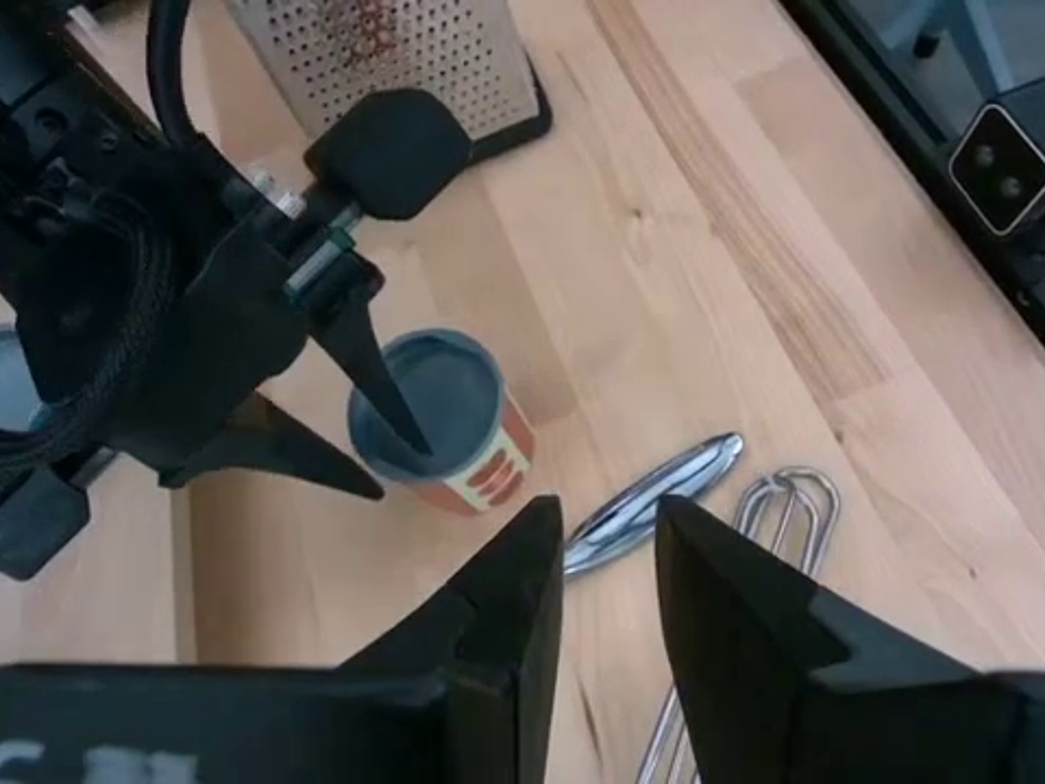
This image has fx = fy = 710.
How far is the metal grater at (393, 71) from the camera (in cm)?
33.6
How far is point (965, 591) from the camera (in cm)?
26.4
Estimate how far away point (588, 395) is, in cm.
32.3
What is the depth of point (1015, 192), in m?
0.282
